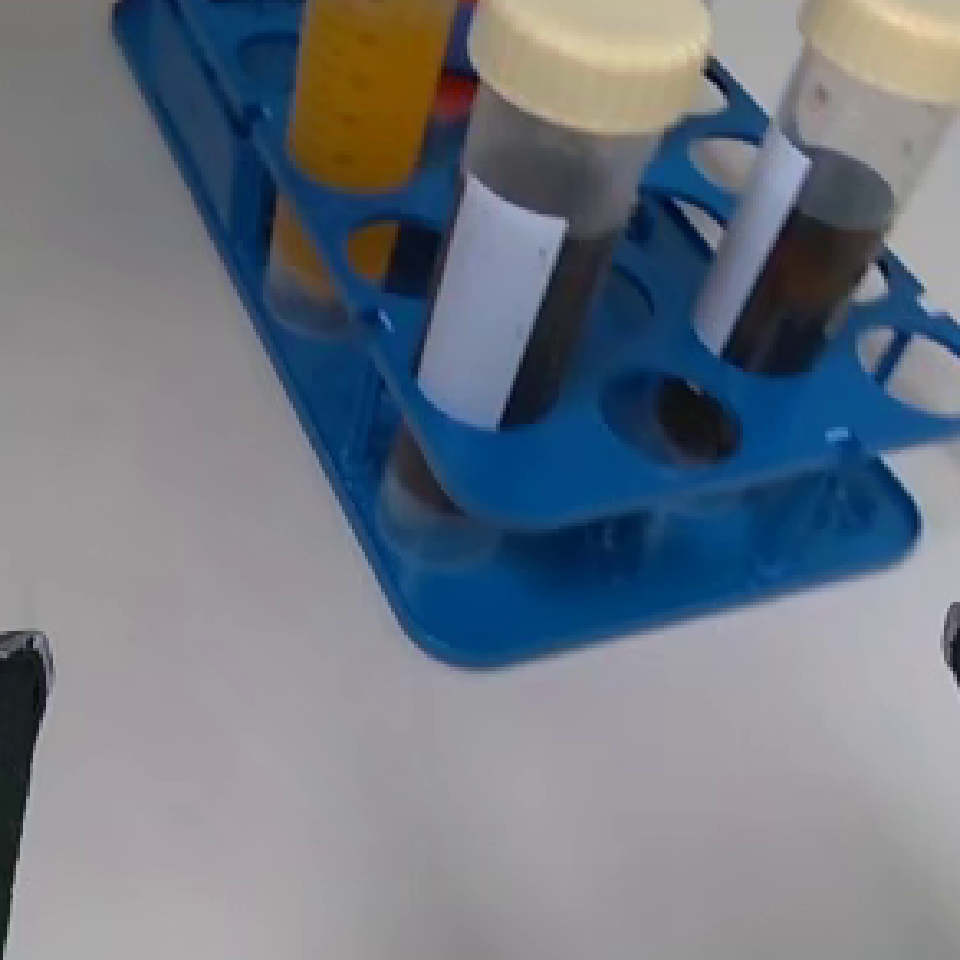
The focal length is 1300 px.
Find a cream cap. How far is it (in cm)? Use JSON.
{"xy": [586, 37], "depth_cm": 17.7}
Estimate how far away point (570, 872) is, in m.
0.230
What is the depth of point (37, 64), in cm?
35.4
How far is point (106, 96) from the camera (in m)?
0.352
